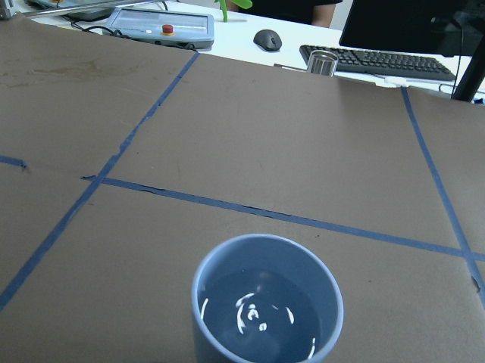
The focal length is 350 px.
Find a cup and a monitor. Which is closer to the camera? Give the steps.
Cup: at (268, 304), depth: about 22.7 cm
Monitor: at (447, 28), depth: about 71.1 cm
Comparison: 22.7 < 71.1
Closer: cup
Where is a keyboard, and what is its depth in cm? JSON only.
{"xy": [373, 62], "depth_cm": 99.9}
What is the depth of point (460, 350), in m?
0.28
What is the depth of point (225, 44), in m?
1.02
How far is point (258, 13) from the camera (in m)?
1.39
